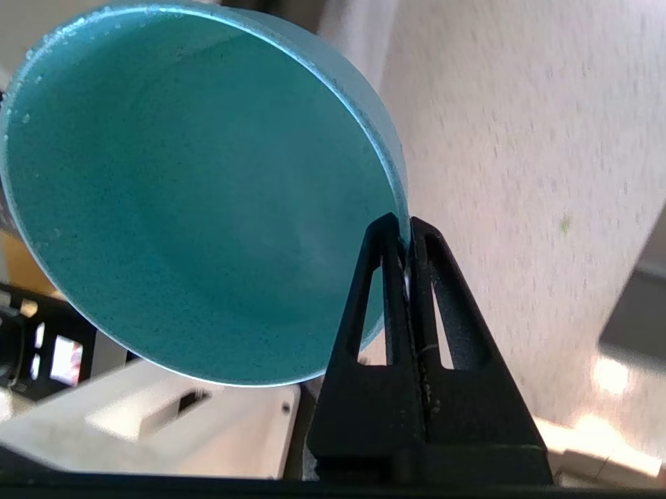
Prompt: depth from camera for the point at (456, 132)
In centimeters, please.
Response: 39.8cm

Prompt: Depth reading at the point at (225, 201)? In centimeters, please.
Response: 18.8cm

Prompt: From the camera, how far is the point at (44, 133)? In centimeters, please.
Response: 14.7cm

Prompt: From where this photo was taken, how far away is the point at (263, 136)? In centimeters, please.
Response: 17.2cm

Prompt: Range to the point at (136, 170)? In centimeters, please.
Response: 17.7cm

Prompt: I want to know how far the point at (639, 424) is from the camera. In centimeters, please.
Response: 41.4cm

Prompt: is the point at (571, 201) further away than 20cm from cam
Response: yes

